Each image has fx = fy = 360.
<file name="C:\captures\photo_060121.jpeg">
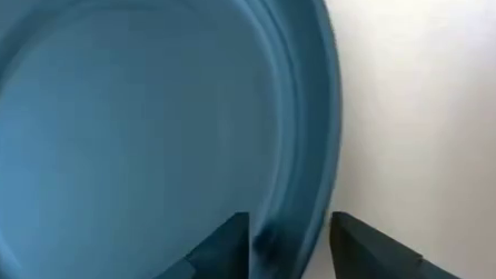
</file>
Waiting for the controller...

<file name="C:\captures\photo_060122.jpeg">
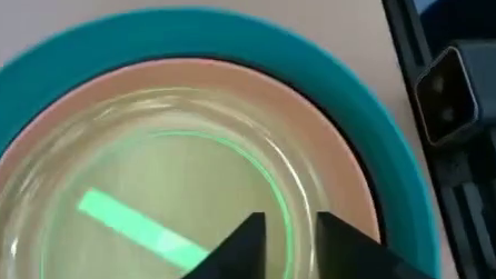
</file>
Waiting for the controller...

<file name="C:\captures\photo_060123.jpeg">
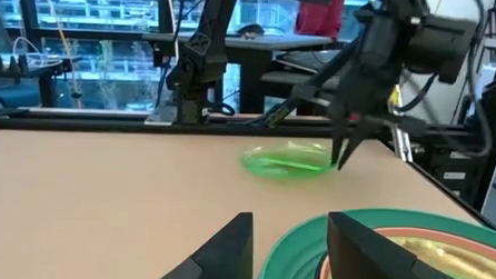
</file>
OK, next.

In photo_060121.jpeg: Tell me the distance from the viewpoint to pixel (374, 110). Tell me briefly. Depth: 122 mm.
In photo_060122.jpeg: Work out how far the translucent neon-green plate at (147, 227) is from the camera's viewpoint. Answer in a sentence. I'd estimate 188 mm.
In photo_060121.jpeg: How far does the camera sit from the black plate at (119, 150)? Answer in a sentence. It's roughly 146 mm from the lens.
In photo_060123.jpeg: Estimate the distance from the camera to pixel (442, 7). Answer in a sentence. The camera is 2765 mm from pixel (442, 7).
